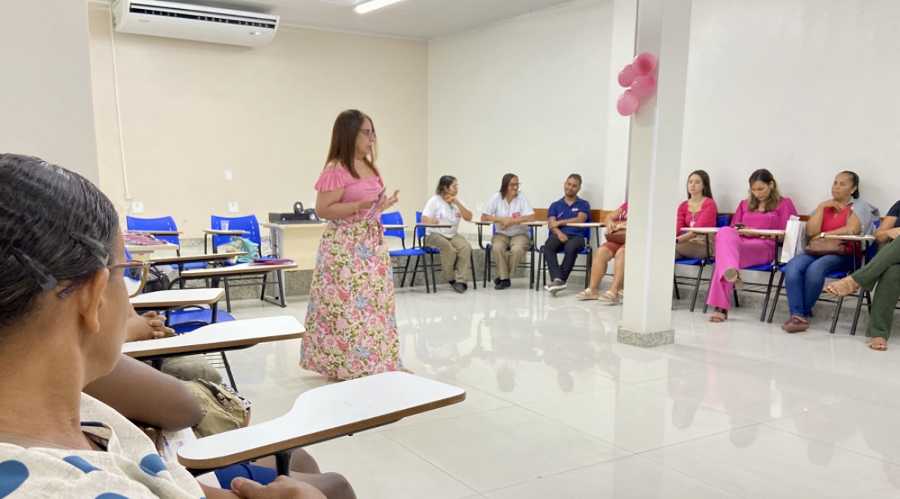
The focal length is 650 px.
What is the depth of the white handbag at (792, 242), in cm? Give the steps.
Edge pixels: (797, 216), (786, 263)
Physical size ≈ 38.2 cm
Size in the image = √((797 - 786)² + (263 - 216)²) = 48 px
Depth = focal length · physical size / size in the image = 650 · 38.2 / 48 = 517.3 cm
